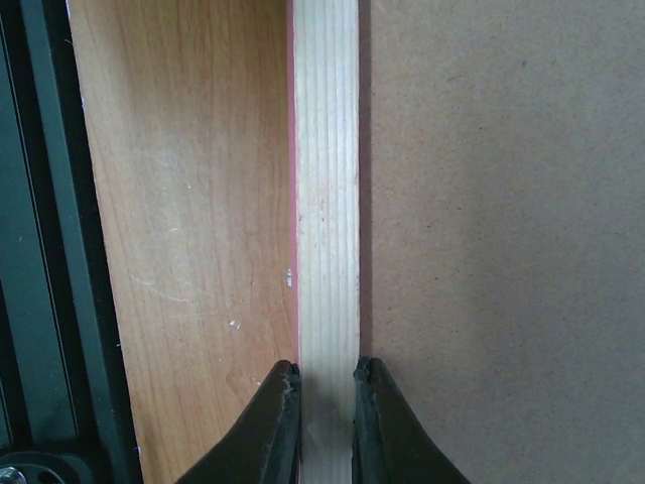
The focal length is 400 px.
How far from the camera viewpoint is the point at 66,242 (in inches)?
6.57

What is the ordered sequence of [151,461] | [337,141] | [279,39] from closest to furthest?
[337,141] → [279,39] → [151,461]

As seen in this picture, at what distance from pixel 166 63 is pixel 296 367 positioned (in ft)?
0.45

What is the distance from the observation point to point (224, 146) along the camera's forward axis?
0.16 m

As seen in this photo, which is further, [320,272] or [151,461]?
[151,461]

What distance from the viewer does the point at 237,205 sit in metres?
0.17

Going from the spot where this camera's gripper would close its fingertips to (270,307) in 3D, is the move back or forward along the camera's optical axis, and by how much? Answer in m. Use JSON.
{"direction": "forward", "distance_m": 0.076}

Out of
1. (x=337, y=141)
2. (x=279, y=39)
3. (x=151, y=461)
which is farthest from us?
(x=151, y=461)

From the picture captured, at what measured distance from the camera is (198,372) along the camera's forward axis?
175 millimetres

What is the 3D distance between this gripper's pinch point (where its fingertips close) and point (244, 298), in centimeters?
8.4

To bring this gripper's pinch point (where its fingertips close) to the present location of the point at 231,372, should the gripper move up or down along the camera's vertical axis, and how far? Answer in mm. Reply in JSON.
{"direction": "down", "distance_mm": 26}

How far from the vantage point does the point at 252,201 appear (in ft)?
0.55

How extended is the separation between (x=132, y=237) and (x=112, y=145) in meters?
0.04

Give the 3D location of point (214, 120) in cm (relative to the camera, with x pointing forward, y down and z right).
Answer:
(16.2, -4.9, -4.5)

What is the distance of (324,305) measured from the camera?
84 mm

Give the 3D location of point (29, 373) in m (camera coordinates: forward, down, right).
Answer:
(0.171, 0.059, -0.128)

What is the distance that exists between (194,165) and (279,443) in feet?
0.42

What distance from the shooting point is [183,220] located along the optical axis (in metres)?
0.17

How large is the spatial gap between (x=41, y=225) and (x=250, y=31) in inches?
4.70

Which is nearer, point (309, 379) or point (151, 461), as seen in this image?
point (309, 379)

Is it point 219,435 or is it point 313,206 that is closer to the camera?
point 313,206

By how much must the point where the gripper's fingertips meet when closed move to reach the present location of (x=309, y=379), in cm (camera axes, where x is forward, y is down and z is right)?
(-1.0, -0.2, -0.4)

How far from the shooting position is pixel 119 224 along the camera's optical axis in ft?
0.55

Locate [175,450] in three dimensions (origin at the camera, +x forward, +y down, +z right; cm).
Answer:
(17.9, 9.6, -6.7)

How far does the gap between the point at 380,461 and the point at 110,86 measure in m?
0.17

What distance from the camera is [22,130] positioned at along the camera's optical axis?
0.16 meters
